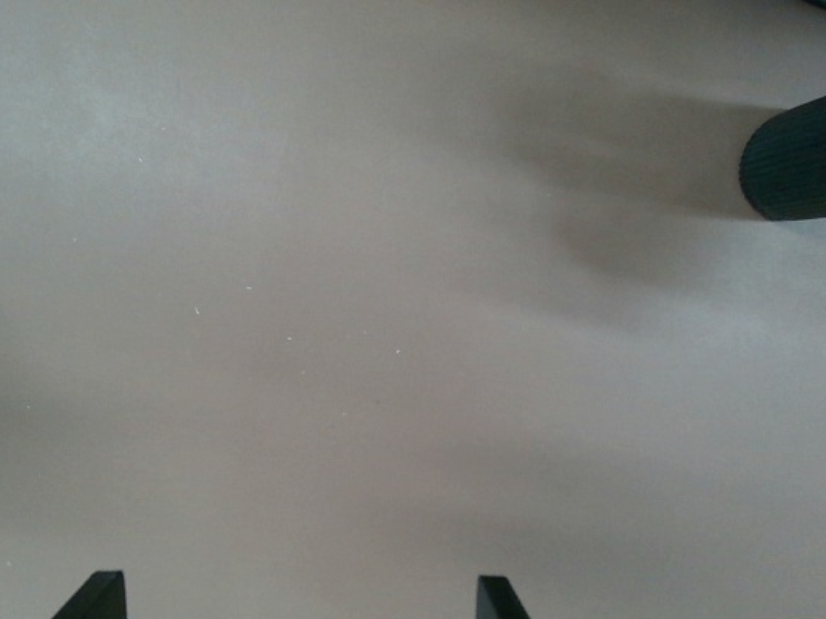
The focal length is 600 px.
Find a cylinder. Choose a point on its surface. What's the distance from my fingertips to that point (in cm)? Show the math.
Where the fingertips would meet: pixel (307, 590), depth ≈ 16.4 cm
Cylinder: pixel (794, 155), depth ≈ 45.1 cm
Forward = object depth - fingertip depth = 45.1 - 16.4 = 28.7 cm
Right of the fingertips ≈ 35.2 cm
Down from the fingertips ≈ -22.6 cm
Distance = sqrt(forward^2 + right^2 + down^2) = sqrt(28.7^2 + 35.2^2 + (-22.6)^2) = 50.7 cm
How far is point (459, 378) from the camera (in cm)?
56.8
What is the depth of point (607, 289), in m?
0.55
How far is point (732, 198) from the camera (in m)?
0.54
